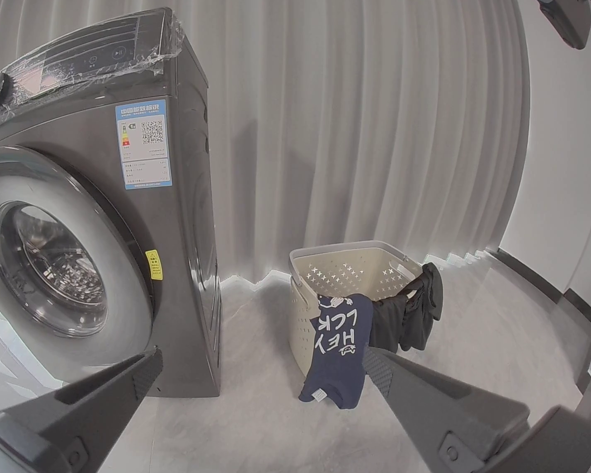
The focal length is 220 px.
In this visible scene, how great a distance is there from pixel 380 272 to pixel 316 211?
1.169 feet

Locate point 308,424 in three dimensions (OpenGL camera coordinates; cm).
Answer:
(5.6, -51.5, -48.0)

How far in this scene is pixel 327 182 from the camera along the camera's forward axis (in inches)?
36.45

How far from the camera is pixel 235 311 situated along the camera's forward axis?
856 millimetres

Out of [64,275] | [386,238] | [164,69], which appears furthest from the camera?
[386,238]

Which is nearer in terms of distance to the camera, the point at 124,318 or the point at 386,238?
the point at 124,318

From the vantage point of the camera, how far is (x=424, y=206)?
1.159 metres

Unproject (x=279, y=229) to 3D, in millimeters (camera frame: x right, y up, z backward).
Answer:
(-77, 33, -1022)

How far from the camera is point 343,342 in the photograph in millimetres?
445

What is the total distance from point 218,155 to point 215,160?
2.4 cm

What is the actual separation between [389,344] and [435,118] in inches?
39.41

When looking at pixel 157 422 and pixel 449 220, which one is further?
pixel 449 220

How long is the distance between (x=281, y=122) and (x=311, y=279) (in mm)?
618

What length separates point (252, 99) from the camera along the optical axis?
2.216 feet

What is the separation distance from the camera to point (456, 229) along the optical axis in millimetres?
1278

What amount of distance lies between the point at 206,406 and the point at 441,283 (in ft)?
2.506

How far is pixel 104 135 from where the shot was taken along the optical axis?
7.57 inches

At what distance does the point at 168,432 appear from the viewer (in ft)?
1.240

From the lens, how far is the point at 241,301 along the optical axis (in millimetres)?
913

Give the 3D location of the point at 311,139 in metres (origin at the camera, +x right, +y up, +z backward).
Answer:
(0.070, 0.374, -0.805)

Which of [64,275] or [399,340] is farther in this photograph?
[399,340]

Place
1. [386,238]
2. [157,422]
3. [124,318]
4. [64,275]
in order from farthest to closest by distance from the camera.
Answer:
[386,238]
[157,422]
[64,275]
[124,318]

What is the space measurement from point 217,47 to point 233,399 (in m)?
1.168
